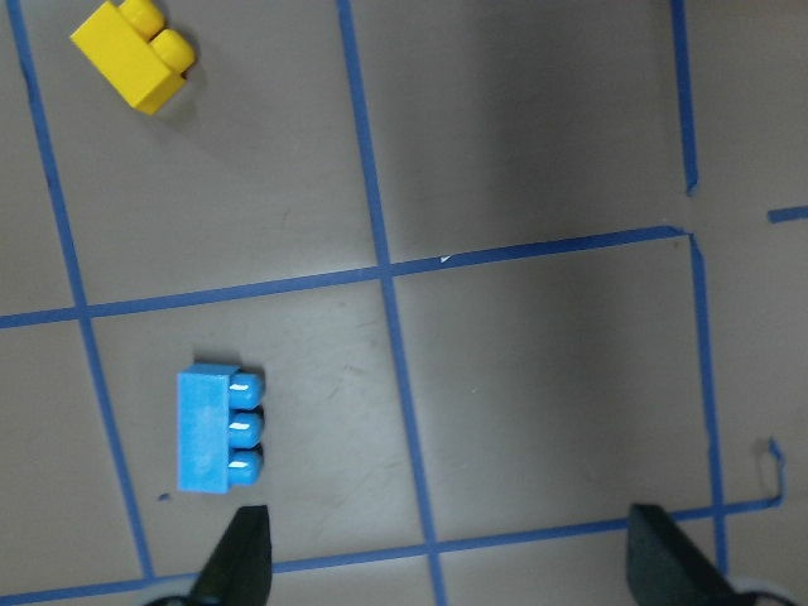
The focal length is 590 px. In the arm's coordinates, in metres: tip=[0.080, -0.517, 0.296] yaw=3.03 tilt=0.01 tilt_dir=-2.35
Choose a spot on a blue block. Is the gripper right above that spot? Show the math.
Blue block: at (217, 397)
Spot straight below the gripper: (424, 336)
Gap right in the image ≈ -0.158 m
Gap up in the image ≈ -0.038 m
Image right, in the arm's axes = (cos(yaw), sin(yaw)) = (cos(3.03), sin(3.03)) = (-0.994, 0.111)
Image up, in the arm's axes = (-sin(yaw), cos(yaw)) = (-0.111, -0.994)
Move = gap right × image right + gap up × image up = -0.158 × (-0.994, 0.111) + (-0.038) × (-0.111, -0.994) = (0.161, 0.020) m
Goal = tip + move = (0.080, -0.517) + (0.161, 0.020) = (0.241, -0.497) m
Length of the move = √(0.161² + 0.020²) = 0.162 m
Lined up (within 0.02 m)? 0.162 ≥ 0.02, so no
